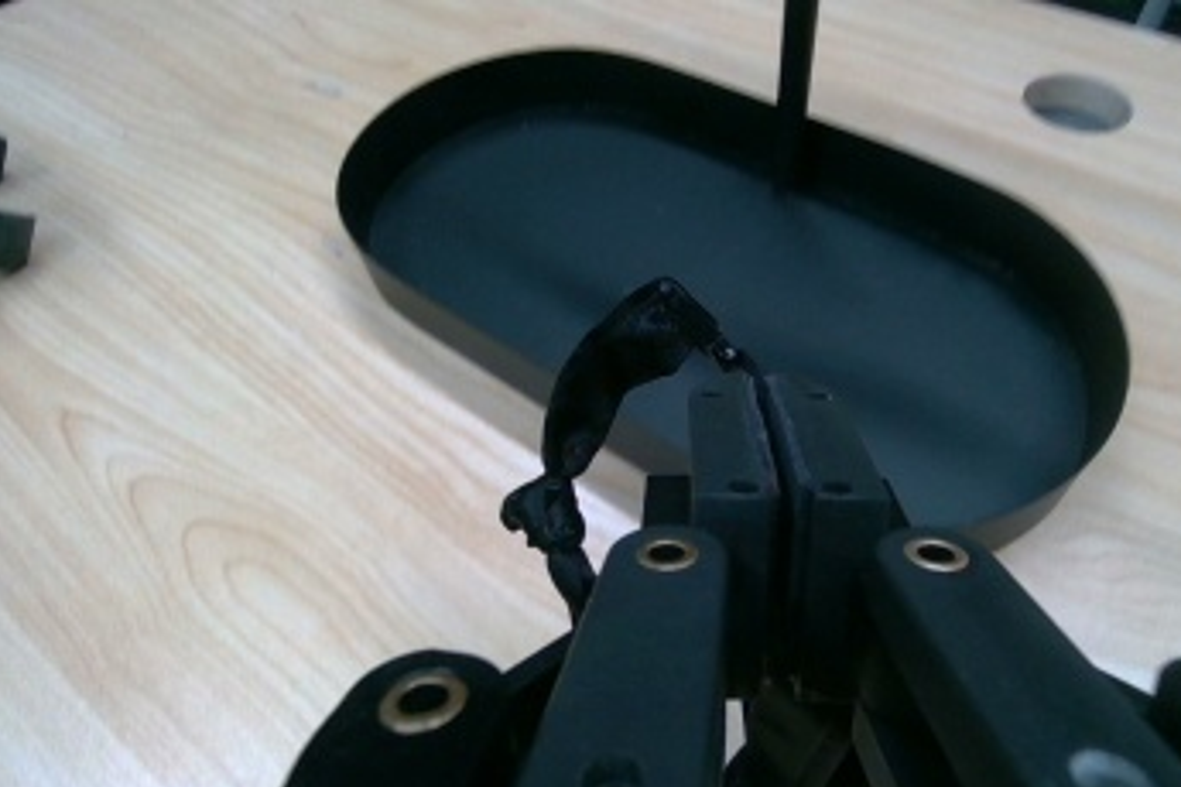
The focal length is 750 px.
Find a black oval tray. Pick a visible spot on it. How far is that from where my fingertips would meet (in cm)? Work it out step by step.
Where the fingertips would meet: pixel (755, 453), depth ≈ 11.2 cm
Black oval tray: pixel (559, 179), depth ≈ 32.0 cm
Ahead = object depth − fingertip depth = 32.0 − 11.2 = 20.8 cm
Right of the fingertips ≈ -6.8 cm
Down from the fingertips ≈ -10.6 cm
Straight-line distance = √(ahead² + right² + down²) = √(20.8² + (-6.8)² + (-10.6)²) = 24.3 cm
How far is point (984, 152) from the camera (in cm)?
32.9
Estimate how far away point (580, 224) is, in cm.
30.3
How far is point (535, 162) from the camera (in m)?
0.328
